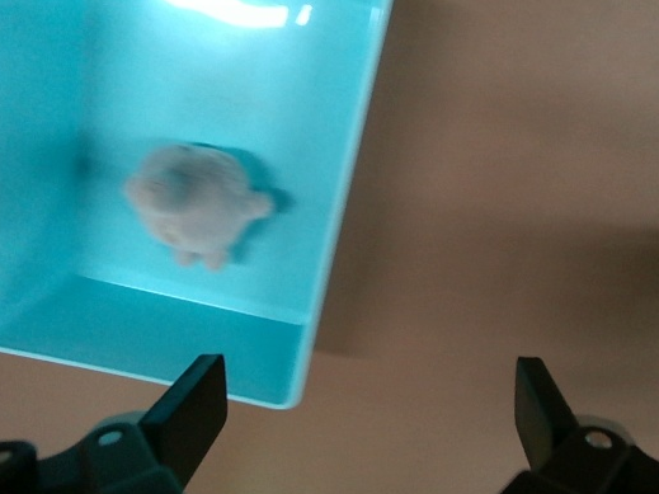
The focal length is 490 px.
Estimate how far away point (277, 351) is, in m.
0.43
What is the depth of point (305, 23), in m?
0.38
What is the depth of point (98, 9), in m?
0.38
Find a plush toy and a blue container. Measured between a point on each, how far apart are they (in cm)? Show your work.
Plush toy: pixel (192, 198), depth ≈ 35.5 cm
Blue container: pixel (153, 27), depth ≈ 38.0 cm
Gap across the image ≈ 14.0 cm
Depth gap = 38.0 - 35.5 = 2.5 cm
Distance = √(gap across the image² + depth gap²) = √(14.0² + 2.5²) = 14.2 cm
